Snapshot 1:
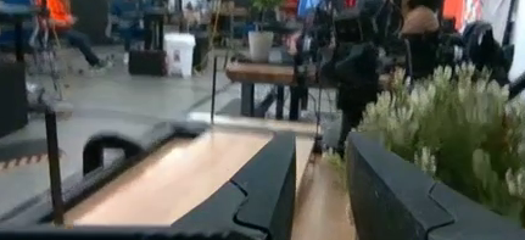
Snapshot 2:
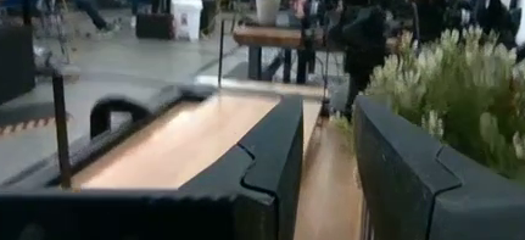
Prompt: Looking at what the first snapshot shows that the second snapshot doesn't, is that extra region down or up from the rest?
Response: up

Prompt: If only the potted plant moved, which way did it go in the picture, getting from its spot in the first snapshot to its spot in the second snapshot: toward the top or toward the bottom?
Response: toward the top

